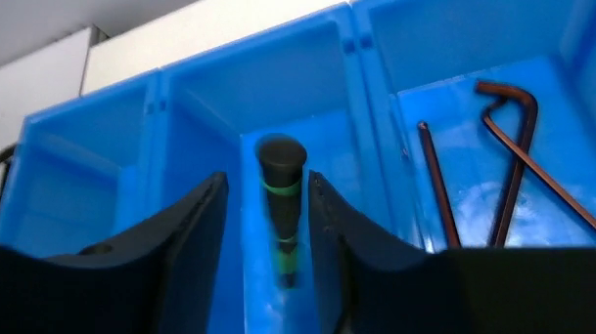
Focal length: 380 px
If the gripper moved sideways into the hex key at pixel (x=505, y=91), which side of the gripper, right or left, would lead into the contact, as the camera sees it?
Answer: right
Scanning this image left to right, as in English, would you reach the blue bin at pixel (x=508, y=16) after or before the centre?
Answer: after
